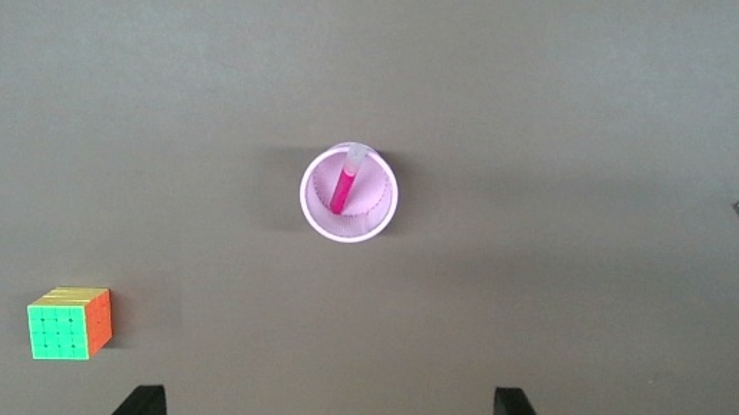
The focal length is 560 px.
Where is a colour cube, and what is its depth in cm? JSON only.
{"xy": [69, 319], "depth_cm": 57.8}
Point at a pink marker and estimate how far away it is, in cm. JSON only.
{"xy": [356, 152], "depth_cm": 49.9}
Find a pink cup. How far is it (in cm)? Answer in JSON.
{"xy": [372, 197], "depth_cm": 60.4}
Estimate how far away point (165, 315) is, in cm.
63.9
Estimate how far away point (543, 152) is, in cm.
60.7
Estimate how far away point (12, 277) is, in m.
0.626
